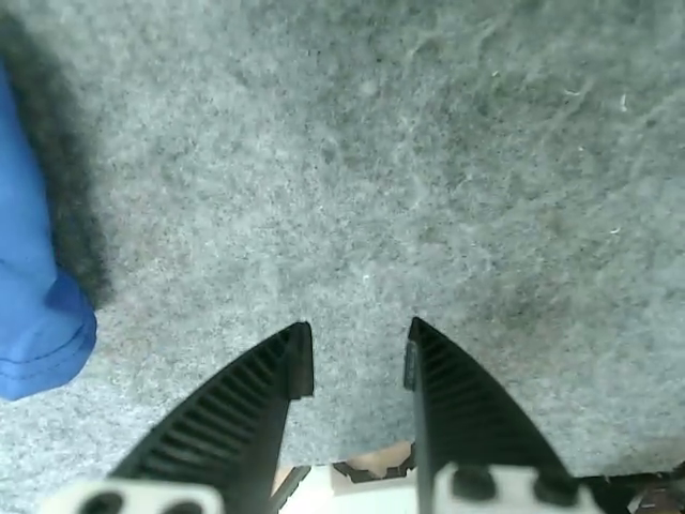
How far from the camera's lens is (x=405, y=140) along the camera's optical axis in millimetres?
144

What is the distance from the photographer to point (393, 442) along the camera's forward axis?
0.220m

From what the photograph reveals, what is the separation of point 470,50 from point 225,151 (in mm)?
74

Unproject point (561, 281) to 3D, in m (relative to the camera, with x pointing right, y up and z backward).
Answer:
(0.081, -0.008, -0.179)

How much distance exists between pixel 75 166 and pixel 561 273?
165mm

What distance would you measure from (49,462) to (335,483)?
5.27 inches

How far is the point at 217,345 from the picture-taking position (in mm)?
186

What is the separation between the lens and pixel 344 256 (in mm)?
167

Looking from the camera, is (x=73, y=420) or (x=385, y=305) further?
(x=73, y=420)

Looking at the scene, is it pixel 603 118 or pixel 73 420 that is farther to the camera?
pixel 73 420

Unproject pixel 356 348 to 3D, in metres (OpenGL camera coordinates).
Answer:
(0.006, -0.036, -0.191)

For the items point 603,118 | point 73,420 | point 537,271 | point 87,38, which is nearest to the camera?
point 87,38

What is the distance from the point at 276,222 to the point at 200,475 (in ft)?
0.297

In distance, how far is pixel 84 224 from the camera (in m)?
0.154

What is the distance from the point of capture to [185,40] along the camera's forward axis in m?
0.125

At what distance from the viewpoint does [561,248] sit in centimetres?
17.0

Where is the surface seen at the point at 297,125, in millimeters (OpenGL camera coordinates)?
(-13, 38, -140)

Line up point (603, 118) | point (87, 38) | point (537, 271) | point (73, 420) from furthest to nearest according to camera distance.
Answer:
point (73, 420) > point (537, 271) > point (603, 118) > point (87, 38)

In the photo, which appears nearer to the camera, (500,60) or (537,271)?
(500,60)

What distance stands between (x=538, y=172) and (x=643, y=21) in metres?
0.047

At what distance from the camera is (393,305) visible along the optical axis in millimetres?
181

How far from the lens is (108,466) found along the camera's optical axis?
0.754 ft

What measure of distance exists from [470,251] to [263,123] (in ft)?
0.268
